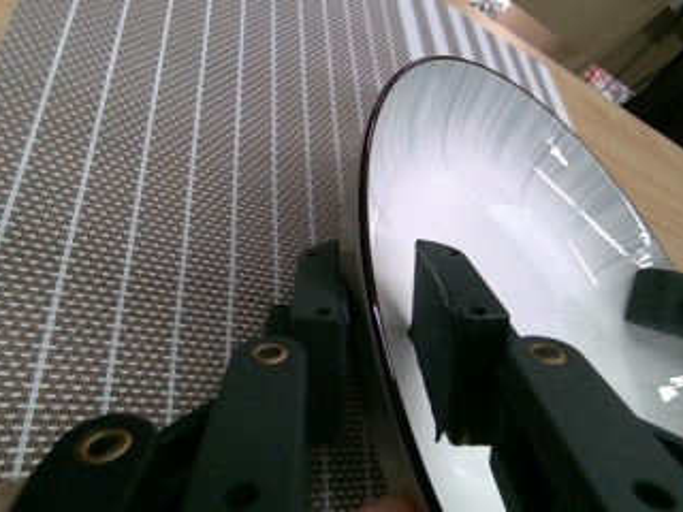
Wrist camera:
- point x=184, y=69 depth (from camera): 145 mm
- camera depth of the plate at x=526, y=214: 192 mm
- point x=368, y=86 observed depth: 197 mm
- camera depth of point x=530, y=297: 176 mm
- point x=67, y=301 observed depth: 98 mm
